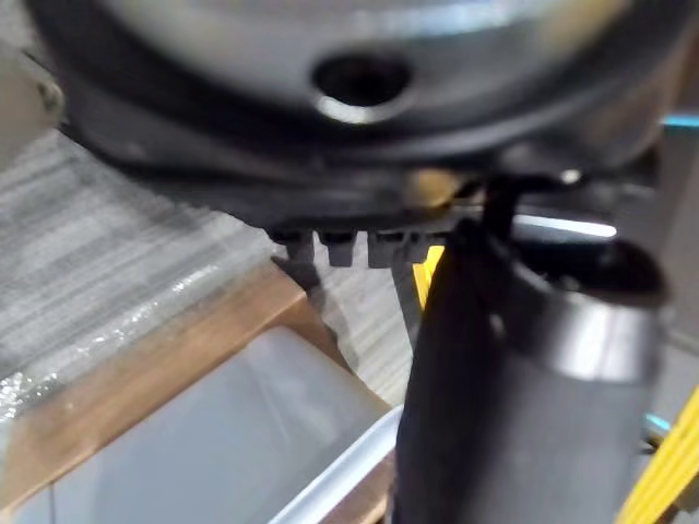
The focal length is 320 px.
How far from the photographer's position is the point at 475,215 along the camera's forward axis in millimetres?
62

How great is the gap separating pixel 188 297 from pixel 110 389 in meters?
0.207

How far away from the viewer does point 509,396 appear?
0.049 m

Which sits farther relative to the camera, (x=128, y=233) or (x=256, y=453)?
(x=128, y=233)

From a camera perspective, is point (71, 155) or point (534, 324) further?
point (71, 155)

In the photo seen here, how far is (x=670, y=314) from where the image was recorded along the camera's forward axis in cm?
4.5

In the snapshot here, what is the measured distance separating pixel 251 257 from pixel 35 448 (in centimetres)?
48.1

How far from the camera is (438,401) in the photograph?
60mm

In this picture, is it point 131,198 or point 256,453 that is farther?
point 131,198

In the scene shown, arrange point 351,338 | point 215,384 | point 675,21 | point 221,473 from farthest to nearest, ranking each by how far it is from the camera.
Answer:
point 351,338
point 215,384
point 221,473
point 675,21

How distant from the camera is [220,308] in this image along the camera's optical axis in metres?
0.635

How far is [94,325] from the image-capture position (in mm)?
645

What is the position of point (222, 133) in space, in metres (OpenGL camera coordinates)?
(-0.020, 0.021, -0.046)

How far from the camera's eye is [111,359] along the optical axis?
2.029 feet

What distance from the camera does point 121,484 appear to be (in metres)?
0.428

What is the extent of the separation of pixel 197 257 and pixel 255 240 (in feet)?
0.415

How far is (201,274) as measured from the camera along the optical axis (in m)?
0.716

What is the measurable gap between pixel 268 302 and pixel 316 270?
0.326 metres

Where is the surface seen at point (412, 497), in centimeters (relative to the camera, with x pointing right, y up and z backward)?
(1.0, -4.5, -6.9)

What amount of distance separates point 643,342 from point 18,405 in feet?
3.092

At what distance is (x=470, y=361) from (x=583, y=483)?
0.079ft

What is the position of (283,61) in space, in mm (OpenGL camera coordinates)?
(-11, 29, -42)

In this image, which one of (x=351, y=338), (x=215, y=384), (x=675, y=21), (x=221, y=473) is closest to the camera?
(x=675, y=21)
